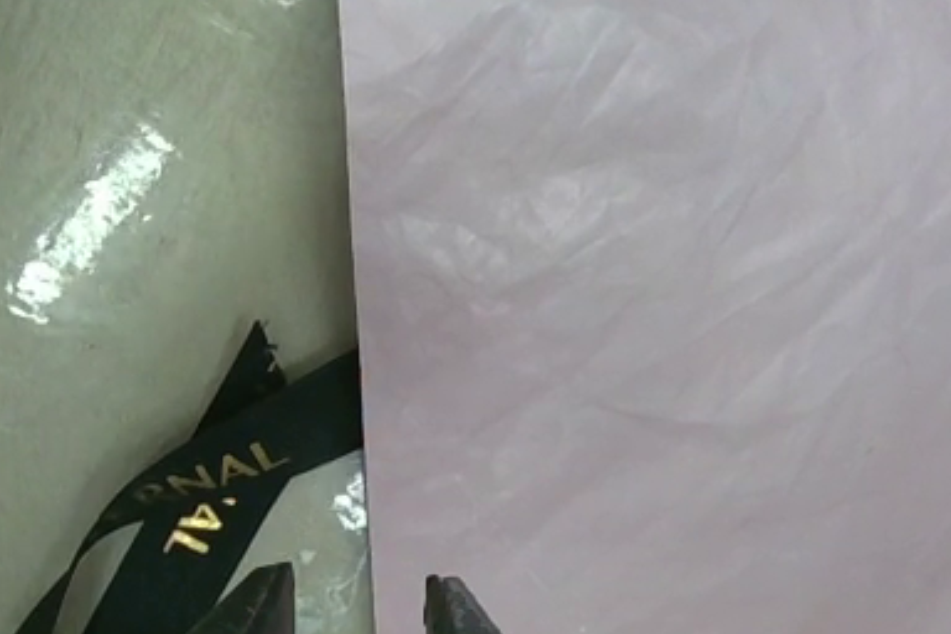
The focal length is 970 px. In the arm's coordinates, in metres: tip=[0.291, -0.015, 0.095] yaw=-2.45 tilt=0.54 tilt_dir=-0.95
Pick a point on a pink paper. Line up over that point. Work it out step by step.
Pink paper: at (773, 144)
Spot straight below the gripper: (357, 444)
Offset right in the image ≈ 0.087 m
Offset up in the image ≈ 0.066 m
Image right, in the arm's axes = (cos(yaw), sin(yaw)) = (cos(-2.45), sin(-2.45)) = (-0.770, -0.638)
Image up, in the arm's axes = (-sin(yaw), cos(yaw)) = (0.638, -0.770)
Move = offset right × image right + offset up × image up = 0.087 × (-0.770, -0.638) + 0.066 × (0.638, -0.770) = (-0.025, -0.106) m
New position = tip + move = (0.291, -0.015) + (-0.025, -0.106) = (0.266, -0.121) m
Distance to move = √((-0.025)² + (-0.106)²) = 0.109 m
Lined up before the move (within 0.02 m)? 0.109 ≥ 0.02, so no
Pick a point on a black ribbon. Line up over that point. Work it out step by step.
Black ribbon: at (201, 503)
Spot straight below the gripper: (357, 444)
Offset right in the image ≈ -0.037 m
Offset up in the image ≈ -0.018 m
Image right, in the arm's axes = (cos(yaw), sin(yaw)) = (cos(-2.45), sin(-2.45)) = (-0.770, -0.638)
Image up, in the arm's axes = (-sin(yaw), cos(yaw)) = (0.638, -0.770)
Move = offset right × image right + offset up × image up = -0.037 × (-0.770, -0.638) + (-0.018) × (0.638, -0.770) = (0.017, 0.037) m
New position = tip + move = (0.291, -0.015) + (0.017, 0.037) = (0.308, 0.022) m
Distance to move = √(0.017² + 0.037²) = 0.041 m
Lined up before the move (within 0.02 m)? 0.041 ≥ 0.02, so no
